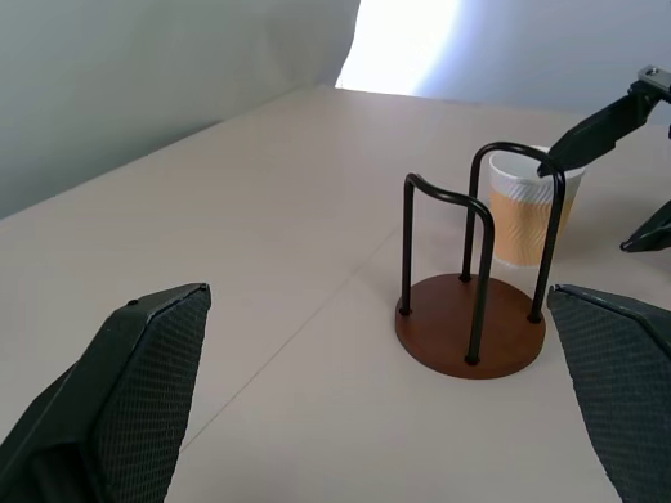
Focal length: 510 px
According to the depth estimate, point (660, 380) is 7.0 cm from the camera.
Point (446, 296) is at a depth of 38.0 cm.
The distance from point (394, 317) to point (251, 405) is 12.3 cm.
